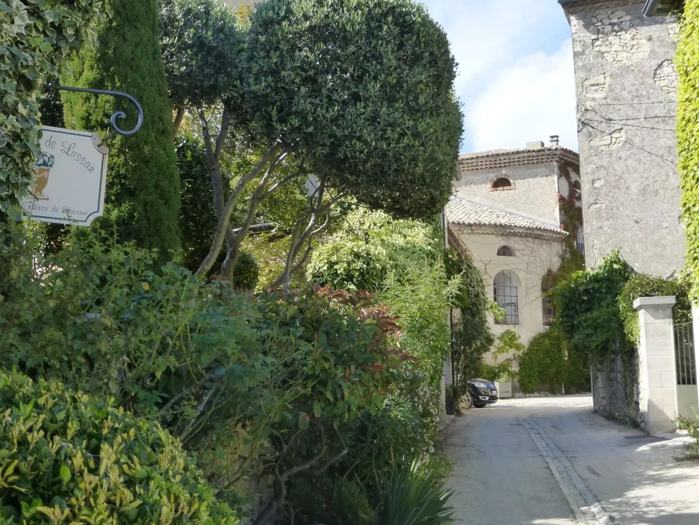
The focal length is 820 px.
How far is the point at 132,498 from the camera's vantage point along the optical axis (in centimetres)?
222

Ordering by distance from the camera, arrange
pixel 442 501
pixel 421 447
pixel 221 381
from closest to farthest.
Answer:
1. pixel 221 381
2. pixel 442 501
3. pixel 421 447

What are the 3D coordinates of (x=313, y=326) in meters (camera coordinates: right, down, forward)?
(-0.23, 0.41, 5.22)

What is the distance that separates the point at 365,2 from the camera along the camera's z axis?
9.18 metres

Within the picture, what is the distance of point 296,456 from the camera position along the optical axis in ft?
21.5

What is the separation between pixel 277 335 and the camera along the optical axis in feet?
15.7

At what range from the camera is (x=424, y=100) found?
9.08 m

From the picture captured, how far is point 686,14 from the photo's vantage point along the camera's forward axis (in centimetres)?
1056

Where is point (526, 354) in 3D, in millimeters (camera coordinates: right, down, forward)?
(7641, 3984, 35275)

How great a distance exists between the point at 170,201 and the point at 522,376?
96.9 feet

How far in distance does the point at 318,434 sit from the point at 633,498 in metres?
3.93

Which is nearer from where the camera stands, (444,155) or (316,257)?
(444,155)

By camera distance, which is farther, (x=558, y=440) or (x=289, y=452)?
(x=558, y=440)

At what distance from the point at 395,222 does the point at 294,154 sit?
15.1ft

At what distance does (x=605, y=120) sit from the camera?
65.5 ft

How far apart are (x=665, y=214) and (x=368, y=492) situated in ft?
48.4

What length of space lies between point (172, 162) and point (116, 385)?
404 centimetres

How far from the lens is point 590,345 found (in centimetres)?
1790

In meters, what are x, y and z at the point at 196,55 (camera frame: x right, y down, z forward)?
(-1.77, -2.40, 9.44)

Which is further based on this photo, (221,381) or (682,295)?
(682,295)

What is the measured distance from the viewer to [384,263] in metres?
12.5

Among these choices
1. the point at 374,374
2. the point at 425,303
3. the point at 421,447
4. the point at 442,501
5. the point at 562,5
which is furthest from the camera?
the point at 562,5

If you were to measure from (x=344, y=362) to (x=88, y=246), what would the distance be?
1.77 meters
